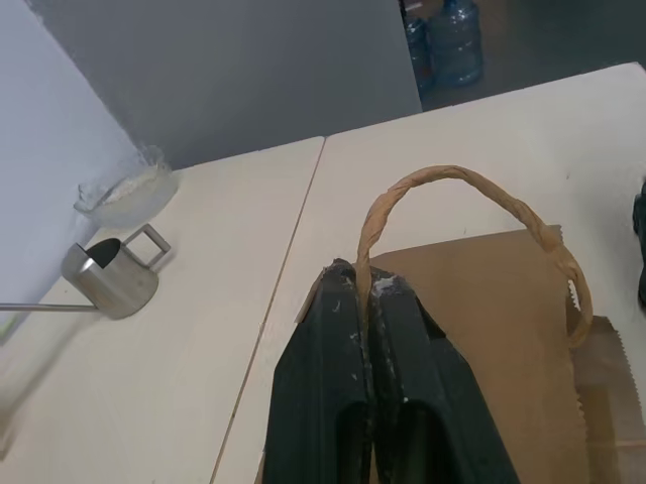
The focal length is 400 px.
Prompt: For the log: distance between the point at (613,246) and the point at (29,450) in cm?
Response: 54.6 centimetres.

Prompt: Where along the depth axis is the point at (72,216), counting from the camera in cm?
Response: 67.5 centimetres.

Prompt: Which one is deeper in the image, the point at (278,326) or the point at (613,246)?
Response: The point at (278,326).

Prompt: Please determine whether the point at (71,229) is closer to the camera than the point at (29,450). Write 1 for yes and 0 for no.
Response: 0

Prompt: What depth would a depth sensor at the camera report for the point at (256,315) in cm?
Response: 39.6 centimetres.

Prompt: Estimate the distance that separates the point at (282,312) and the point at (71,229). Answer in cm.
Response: 48.6 centimetres.

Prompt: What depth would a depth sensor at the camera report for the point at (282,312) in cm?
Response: 38.7 centimetres.

